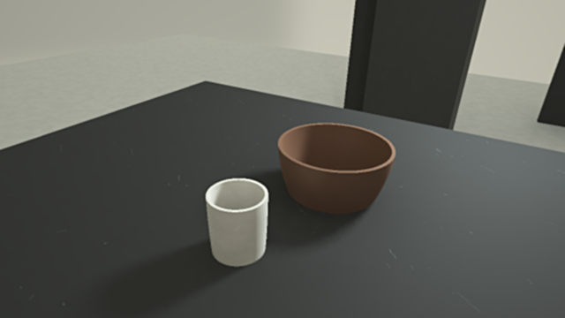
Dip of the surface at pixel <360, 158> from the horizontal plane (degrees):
75
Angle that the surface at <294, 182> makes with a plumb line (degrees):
13
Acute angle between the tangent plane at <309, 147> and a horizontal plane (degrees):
77
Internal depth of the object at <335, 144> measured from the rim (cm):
5.5
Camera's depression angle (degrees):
27
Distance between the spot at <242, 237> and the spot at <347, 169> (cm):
22.5
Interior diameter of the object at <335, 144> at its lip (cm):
13.2
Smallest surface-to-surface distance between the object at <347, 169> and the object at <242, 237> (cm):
6.1
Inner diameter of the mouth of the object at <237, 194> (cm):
5.1
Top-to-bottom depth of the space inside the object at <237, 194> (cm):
5.6
